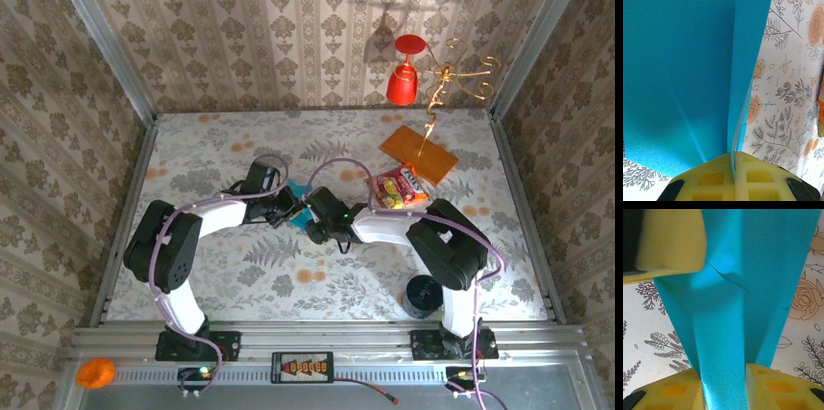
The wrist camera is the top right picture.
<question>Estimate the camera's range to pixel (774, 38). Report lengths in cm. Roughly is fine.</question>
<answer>15 centimetres</answer>
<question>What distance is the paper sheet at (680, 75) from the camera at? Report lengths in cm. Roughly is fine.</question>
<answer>10 centimetres</answer>
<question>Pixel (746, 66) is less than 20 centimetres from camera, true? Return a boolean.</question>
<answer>true</answer>
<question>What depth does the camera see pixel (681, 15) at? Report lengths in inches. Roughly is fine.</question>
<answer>4 inches</answer>
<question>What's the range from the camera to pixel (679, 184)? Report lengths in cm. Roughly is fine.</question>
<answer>6 centimetres</answer>
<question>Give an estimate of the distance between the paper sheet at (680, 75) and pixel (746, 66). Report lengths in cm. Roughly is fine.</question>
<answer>5 centimetres</answer>
